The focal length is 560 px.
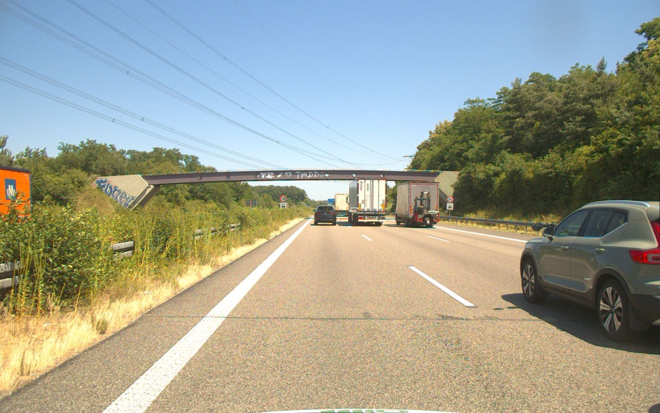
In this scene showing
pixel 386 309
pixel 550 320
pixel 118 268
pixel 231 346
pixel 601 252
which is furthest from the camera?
pixel 118 268

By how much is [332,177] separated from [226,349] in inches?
2906

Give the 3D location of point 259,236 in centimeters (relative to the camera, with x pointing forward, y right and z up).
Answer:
(2689, -367, -153)

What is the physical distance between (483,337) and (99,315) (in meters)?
4.72

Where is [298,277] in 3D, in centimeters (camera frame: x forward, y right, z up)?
(1220, -81, -156)

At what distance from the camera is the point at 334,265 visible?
14563 mm

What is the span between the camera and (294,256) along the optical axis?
17.5 metres

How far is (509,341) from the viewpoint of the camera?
6.45 metres

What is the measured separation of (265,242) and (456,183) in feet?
170

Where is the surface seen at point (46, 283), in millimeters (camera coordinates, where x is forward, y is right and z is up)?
(6554, -3416, -907)

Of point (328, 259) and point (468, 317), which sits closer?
point (468, 317)

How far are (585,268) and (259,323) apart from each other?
4433mm

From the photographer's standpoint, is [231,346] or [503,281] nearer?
[231,346]

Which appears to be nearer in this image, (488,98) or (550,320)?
(550,320)

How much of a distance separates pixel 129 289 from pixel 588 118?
42998mm

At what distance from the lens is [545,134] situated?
166ft

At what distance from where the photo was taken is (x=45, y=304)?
7.40 m

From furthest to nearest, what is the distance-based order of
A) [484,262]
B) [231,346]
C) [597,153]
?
1. [597,153]
2. [484,262]
3. [231,346]

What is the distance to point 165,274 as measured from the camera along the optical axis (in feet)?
34.4

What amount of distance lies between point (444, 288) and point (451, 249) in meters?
10.2

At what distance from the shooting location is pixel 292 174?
79512 mm

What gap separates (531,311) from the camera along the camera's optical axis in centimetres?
833

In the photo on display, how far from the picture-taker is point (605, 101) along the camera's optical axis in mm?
43269
